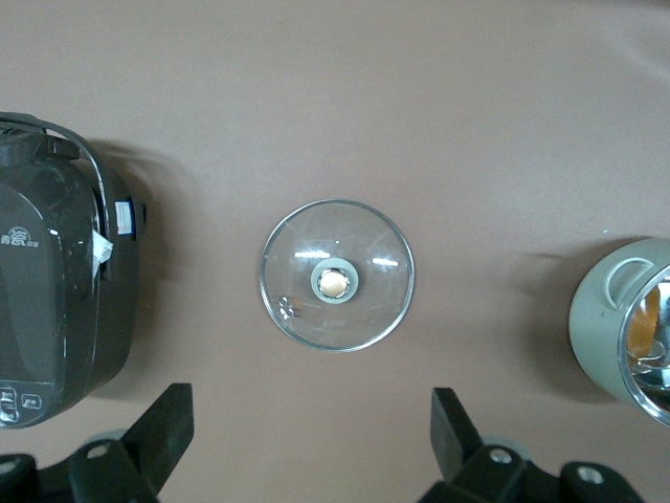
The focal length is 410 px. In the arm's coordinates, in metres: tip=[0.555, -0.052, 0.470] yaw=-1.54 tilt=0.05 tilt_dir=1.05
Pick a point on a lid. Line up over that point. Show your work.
Lid: at (338, 264)
Going straight down, the gripper lands at: (343, 281)
Offset right in the picture ≈ -0.006 m
Offset up in the picture ≈ 0.022 m
Picture right, in the arm's axes = (cos(yaw), sin(yaw)) = (cos(-1.54), sin(-1.54)) = (0.031, -1.000)
Picture up, in the arm's axes = (-sin(yaw), cos(yaw)) = (1.000, 0.031)
Move = offset right × picture right + offset up × picture up = -0.006 × (0.031, -1.000) + 0.022 × (1.000, 0.031) = (0.022, 0.007) m
Goal = tip + move = (0.555, -0.052) + (0.022, 0.007) = (0.577, -0.045) m
Distance to move = √(0.022² + 0.007²) = 0.023 m
Already lined up (within 0.02 m)? 0.023 ≥ 0.02, so no
